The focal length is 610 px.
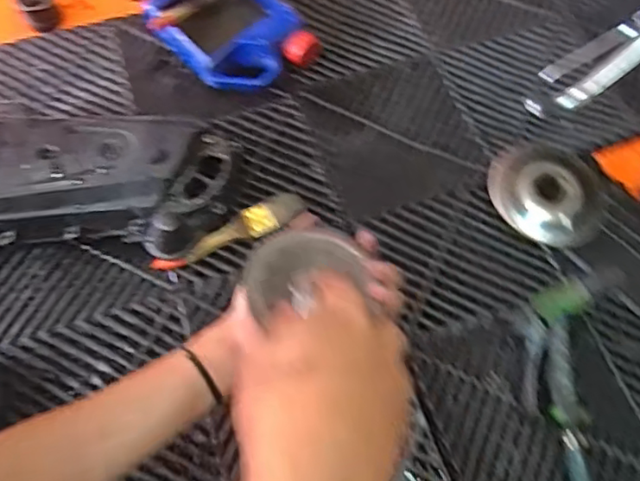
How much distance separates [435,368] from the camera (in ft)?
2.158

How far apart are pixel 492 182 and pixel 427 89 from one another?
0.513 feet

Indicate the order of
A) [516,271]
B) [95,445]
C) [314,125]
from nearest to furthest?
[95,445]
[516,271]
[314,125]

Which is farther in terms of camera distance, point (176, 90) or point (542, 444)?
point (176, 90)

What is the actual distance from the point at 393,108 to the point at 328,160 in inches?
4.44

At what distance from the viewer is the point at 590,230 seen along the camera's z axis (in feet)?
2.310

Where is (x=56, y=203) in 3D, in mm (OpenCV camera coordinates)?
(-278, -40, 636)

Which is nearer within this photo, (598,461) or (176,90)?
(598,461)

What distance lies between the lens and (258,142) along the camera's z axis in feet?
2.467

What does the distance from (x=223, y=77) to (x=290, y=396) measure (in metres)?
0.555

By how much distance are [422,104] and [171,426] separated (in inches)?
19.59

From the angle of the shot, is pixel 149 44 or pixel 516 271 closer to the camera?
pixel 516 271

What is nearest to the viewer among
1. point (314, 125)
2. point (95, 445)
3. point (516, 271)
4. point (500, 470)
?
point (95, 445)

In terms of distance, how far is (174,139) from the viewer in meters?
0.649

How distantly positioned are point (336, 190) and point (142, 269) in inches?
9.51

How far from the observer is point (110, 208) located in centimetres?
64.4

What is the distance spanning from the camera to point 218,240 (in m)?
0.688

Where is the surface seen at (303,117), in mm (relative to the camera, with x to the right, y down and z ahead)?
(-21, -158, 766)

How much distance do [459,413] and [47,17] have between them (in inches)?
27.32

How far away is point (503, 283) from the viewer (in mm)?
693

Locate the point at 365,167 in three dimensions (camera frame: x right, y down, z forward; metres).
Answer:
(0.056, -0.090, 0.740)

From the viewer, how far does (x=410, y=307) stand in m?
0.679

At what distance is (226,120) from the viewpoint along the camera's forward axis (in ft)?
2.481
